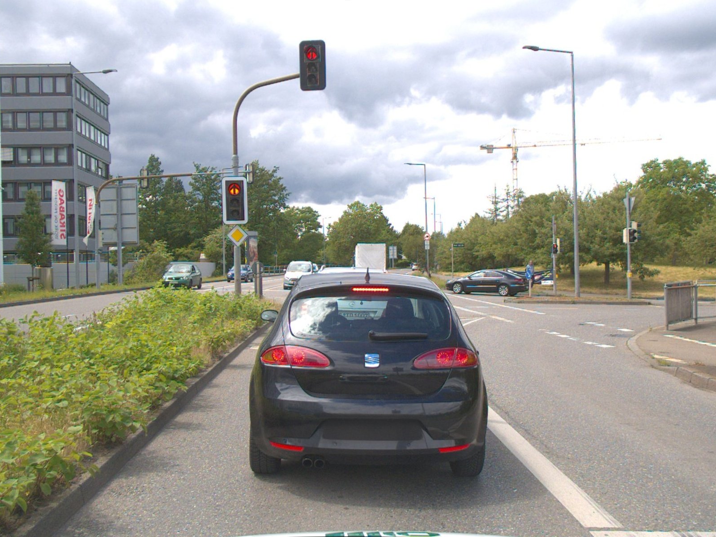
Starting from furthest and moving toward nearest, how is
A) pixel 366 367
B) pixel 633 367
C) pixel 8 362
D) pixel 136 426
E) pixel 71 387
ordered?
pixel 633 367 → pixel 8 362 → pixel 71 387 → pixel 136 426 → pixel 366 367

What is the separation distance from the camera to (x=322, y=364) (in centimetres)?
481

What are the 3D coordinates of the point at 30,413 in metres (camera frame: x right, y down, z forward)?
(-2.39, 1.01, 5.23)

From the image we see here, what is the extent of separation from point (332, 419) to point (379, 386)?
371mm

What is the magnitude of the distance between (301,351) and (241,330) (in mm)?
8615

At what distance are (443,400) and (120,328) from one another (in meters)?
6.92

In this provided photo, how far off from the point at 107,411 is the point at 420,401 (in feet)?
7.80

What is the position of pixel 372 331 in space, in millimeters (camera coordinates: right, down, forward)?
(112, 450, 5400)

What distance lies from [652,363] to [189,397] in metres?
7.62

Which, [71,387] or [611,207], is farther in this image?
[611,207]

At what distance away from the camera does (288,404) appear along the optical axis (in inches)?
187

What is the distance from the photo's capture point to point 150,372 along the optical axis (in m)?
7.28

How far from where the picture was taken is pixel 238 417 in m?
7.38

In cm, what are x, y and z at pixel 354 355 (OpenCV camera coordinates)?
(-3, 56, 487)

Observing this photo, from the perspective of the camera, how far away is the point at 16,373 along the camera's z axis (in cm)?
719

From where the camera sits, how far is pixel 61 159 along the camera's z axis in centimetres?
7188

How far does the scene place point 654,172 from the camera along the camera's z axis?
214 ft

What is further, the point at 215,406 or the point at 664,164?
the point at 664,164

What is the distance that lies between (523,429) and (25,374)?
179 inches

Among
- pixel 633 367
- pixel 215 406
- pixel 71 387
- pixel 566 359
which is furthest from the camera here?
pixel 566 359

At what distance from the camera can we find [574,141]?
103ft

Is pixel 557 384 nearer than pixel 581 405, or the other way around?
pixel 581 405

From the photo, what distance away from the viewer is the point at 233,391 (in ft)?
28.6
